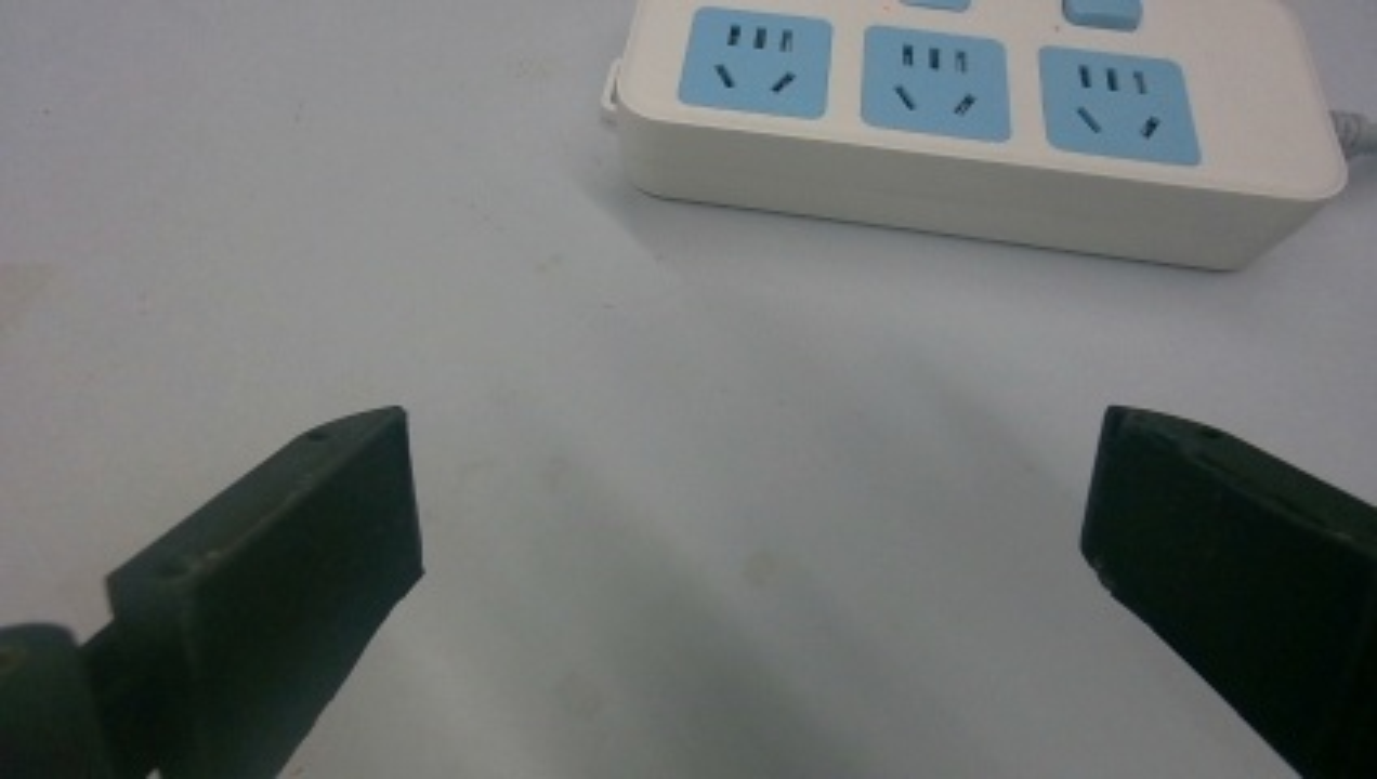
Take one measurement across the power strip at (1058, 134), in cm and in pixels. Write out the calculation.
Physical size ≈ 16.4 cm
Opposite edges: (618, 134), (1333, 134)
Size in pixels = 1333 − 618 = 715 px
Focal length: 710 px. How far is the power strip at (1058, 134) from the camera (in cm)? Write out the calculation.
Depth = focal length × physical size ÷ size in pixels = 710 × 16.4 ÷ 715 = 16.3 cm
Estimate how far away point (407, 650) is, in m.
0.14
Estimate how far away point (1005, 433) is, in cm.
15.9
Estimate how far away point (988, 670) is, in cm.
13.7
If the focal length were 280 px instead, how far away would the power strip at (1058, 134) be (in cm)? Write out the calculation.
Depth = focal length × physical size ÷ size in pixels = 280 × 16.4 ÷ 715 = 6.4 cm
